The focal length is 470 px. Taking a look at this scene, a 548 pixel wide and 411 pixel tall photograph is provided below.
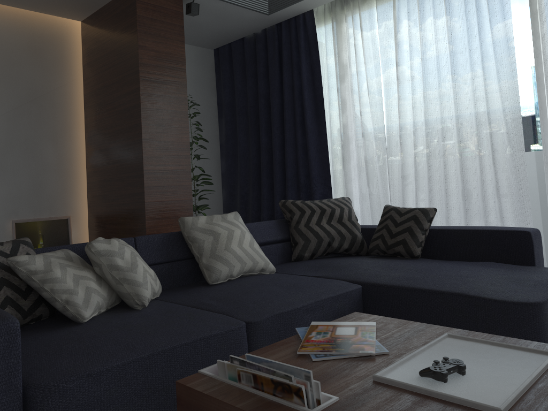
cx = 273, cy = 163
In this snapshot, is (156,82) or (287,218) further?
(156,82)

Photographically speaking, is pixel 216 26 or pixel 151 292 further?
pixel 216 26

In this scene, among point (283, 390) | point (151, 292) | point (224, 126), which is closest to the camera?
point (283, 390)

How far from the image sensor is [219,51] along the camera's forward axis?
18.4 feet

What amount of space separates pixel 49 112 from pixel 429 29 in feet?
11.3

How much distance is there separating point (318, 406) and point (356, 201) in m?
3.45

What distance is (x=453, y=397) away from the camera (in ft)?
3.32

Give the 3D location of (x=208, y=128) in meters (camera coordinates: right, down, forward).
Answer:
(-0.77, -0.41, 5.54)

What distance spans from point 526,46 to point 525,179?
970 mm

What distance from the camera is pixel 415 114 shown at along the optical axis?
3937 mm

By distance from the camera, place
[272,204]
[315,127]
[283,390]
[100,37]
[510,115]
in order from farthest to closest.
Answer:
[272,204] → [315,127] → [100,37] → [510,115] → [283,390]

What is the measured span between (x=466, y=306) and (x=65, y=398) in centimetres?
167

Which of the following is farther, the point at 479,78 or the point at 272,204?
the point at 272,204

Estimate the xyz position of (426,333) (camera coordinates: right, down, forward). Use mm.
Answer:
(479, 534, 1482)

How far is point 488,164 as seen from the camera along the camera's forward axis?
11.6 ft

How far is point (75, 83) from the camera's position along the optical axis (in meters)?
4.59

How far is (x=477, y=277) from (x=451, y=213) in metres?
1.40

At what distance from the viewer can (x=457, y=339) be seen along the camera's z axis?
140 centimetres

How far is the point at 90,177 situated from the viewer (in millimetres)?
4407

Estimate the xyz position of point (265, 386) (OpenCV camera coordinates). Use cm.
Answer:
(-2, 52, 111)

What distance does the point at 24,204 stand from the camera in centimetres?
417

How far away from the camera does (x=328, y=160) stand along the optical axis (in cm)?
451

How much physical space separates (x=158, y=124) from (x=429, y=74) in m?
2.24
